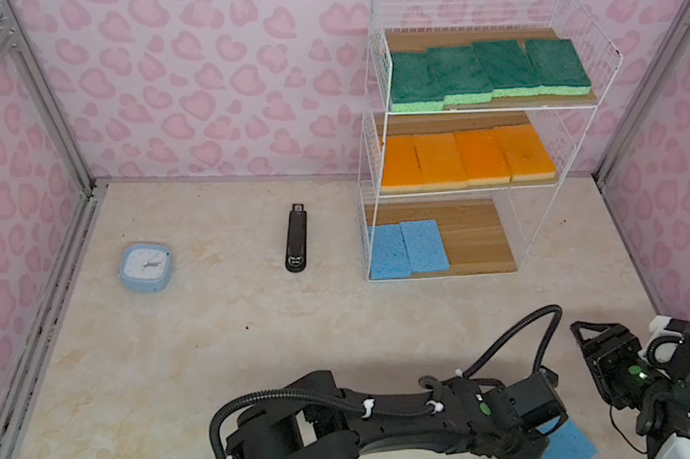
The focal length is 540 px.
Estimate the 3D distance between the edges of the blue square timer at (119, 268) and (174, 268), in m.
0.105
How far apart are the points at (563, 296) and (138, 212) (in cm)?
89.2
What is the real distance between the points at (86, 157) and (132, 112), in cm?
17.9
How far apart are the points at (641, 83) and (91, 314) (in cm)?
116.1
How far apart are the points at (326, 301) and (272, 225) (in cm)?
22.4
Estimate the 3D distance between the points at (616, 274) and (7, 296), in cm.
115.6
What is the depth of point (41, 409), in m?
0.901
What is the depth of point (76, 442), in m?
0.868
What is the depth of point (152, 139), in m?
1.182
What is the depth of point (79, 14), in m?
0.963
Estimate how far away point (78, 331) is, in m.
1.004
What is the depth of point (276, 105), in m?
1.117
